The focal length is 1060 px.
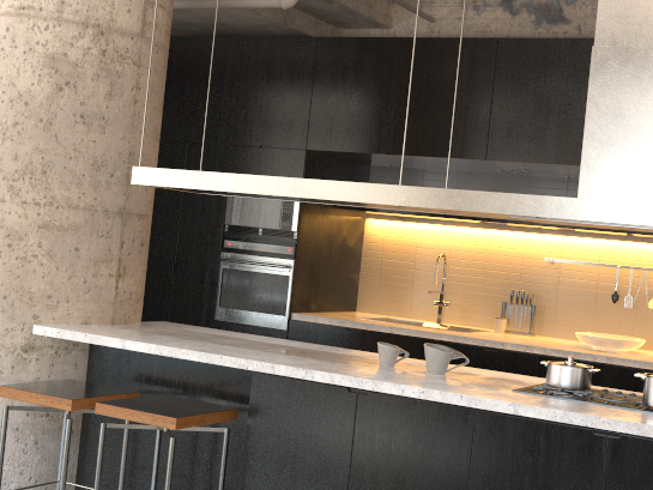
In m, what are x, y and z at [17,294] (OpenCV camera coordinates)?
(-1.57, 0.25, 5.60)

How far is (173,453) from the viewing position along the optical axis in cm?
464

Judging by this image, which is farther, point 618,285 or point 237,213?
point 237,213

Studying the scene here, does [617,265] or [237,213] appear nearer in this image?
[617,265]

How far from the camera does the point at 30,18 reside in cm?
559

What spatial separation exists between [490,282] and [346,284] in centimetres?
119

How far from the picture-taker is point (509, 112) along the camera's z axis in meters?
7.14

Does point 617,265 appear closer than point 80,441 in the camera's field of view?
No

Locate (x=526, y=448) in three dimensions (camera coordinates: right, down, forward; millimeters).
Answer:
(783, 799, 4113)

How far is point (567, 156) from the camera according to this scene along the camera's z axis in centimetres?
692

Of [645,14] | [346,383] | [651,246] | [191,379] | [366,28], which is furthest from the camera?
[366,28]

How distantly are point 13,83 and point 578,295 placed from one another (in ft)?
14.2

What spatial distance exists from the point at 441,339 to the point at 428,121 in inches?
60.4

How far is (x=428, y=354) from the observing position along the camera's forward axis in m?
4.87

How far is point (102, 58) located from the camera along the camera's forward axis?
18.6 ft

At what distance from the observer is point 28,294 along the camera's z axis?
559cm

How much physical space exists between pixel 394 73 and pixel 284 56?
0.96 meters

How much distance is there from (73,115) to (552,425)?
3.00 meters

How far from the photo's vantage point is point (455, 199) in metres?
4.56

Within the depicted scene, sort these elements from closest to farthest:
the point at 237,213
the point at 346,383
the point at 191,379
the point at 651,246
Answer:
the point at 346,383 < the point at 191,379 < the point at 651,246 < the point at 237,213

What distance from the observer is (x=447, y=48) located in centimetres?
741

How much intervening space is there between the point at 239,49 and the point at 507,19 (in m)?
2.11

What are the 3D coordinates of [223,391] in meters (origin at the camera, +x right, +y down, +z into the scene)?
(-0.50, 0.72, 5.28)
